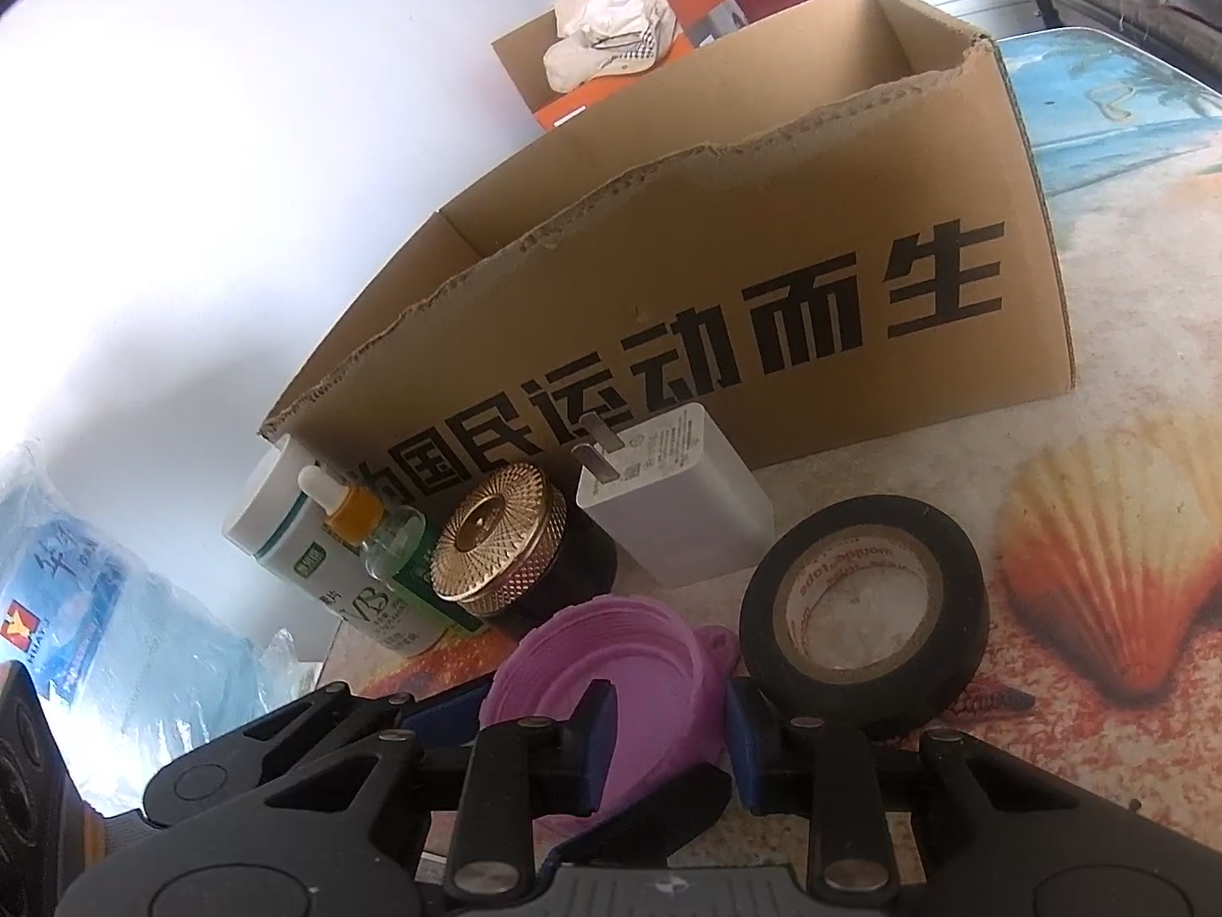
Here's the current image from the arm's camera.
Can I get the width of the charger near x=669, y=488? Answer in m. 0.055 m
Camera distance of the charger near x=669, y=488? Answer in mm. 169 mm
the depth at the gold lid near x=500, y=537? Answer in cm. 19.7 cm
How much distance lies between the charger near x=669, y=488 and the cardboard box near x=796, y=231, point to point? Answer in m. 0.074 m
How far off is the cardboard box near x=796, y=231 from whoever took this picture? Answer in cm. 13.6 cm
